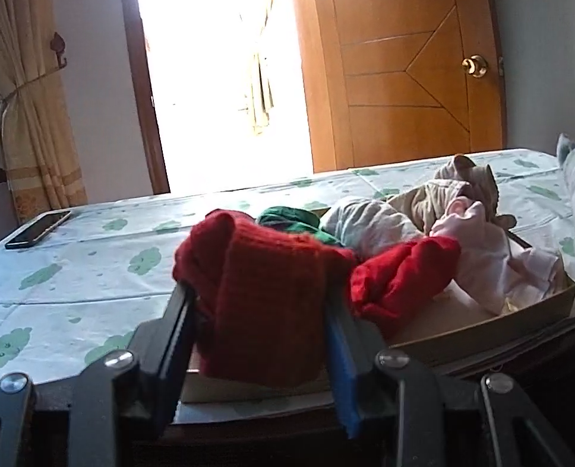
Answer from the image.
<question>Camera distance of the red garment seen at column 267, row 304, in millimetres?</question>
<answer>The camera is 102 millimetres from the red garment seen at column 267, row 304.</answer>
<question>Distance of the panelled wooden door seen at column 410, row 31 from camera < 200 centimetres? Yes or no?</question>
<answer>yes</answer>
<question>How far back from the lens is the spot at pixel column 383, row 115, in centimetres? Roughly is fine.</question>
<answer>About 118 centimetres from the camera.</answer>
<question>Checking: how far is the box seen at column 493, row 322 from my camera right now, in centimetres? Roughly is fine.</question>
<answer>Around 20 centimetres.</answer>
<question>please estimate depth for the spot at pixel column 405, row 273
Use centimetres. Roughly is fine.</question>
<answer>Roughly 22 centimetres.</answer>
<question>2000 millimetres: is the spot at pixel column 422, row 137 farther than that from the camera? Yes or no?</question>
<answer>no</answer>
